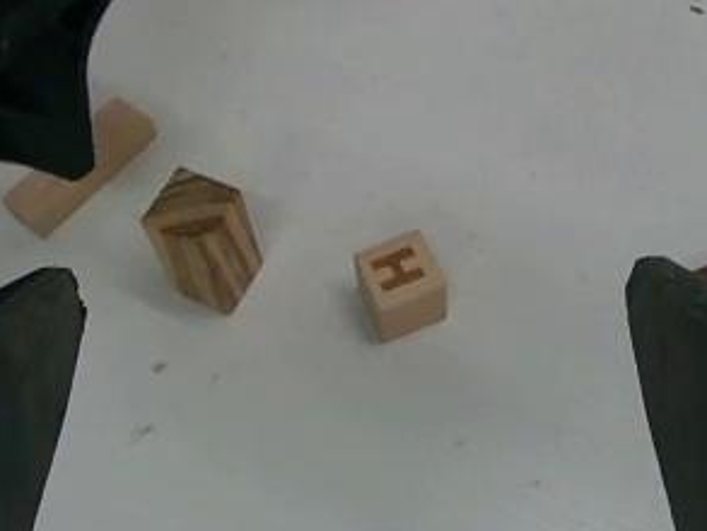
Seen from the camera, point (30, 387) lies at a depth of 13 cm.
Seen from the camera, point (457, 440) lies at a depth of 38 cm.
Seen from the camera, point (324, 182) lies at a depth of 45 cm.
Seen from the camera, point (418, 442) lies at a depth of 38 cm.
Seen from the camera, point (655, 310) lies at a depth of 13 cm.
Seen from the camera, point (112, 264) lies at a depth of 44 cm.
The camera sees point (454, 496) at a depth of 37 cm.
